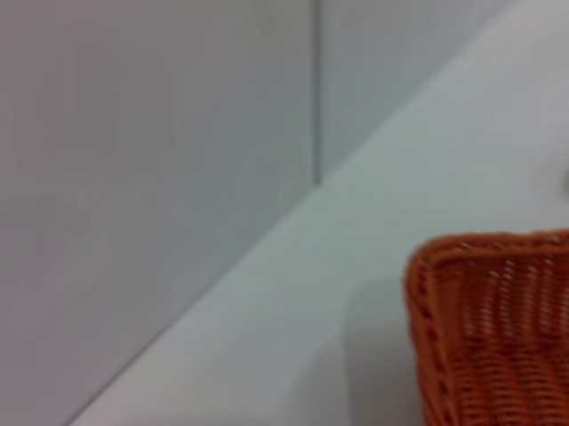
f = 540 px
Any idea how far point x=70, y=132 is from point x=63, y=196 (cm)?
Approximately 3.3 centimeters.

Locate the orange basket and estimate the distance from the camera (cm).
x=498, y=329, 35.3 centimeters

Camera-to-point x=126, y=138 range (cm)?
Approximately 27.1 centimeters.

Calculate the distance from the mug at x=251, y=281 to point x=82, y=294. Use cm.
Mug not visible.

